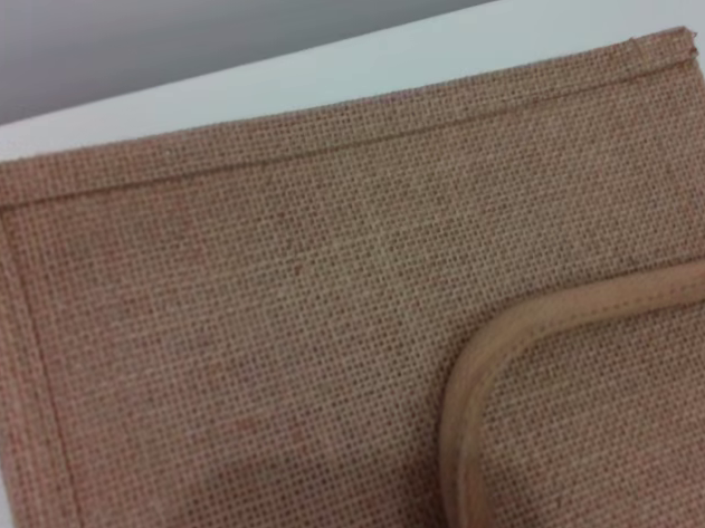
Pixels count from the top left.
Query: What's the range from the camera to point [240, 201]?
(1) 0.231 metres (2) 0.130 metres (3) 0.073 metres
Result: 1
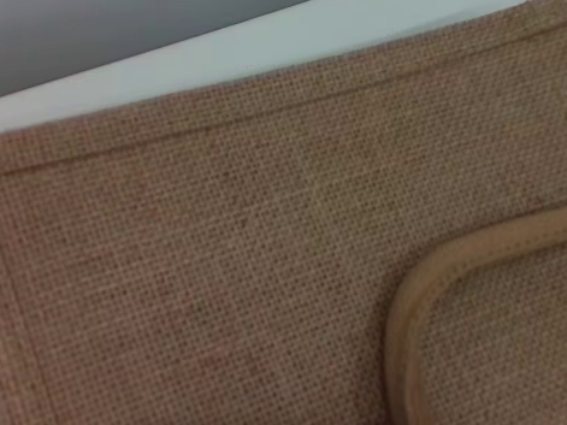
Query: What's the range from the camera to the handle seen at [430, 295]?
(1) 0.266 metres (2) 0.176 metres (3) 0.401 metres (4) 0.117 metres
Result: 1
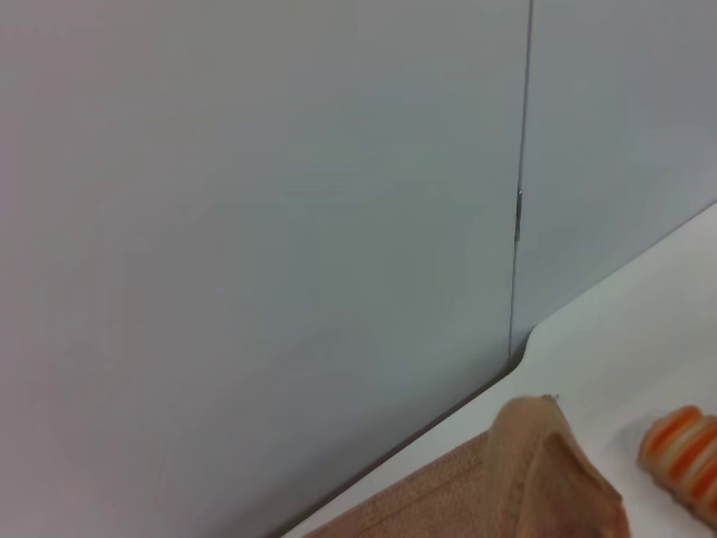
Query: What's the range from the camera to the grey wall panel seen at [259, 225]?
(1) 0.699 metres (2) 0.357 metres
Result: 2
